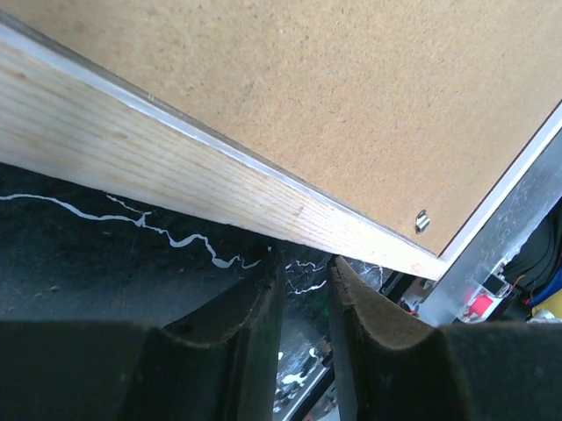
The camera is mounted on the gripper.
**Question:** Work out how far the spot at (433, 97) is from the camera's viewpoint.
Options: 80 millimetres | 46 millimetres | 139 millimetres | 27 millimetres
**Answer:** 139 millimetres

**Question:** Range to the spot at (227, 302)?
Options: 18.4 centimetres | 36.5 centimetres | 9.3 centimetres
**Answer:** 9.3 centimetres

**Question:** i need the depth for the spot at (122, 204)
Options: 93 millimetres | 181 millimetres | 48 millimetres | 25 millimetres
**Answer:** 93 millimetres

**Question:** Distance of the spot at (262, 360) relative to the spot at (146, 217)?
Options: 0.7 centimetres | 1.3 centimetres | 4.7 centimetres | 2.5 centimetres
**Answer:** 4.7 centimetres

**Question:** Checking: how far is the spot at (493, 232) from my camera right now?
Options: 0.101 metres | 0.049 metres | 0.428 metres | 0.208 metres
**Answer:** 0.428 metres

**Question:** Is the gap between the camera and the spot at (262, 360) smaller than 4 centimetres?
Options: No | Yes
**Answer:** No

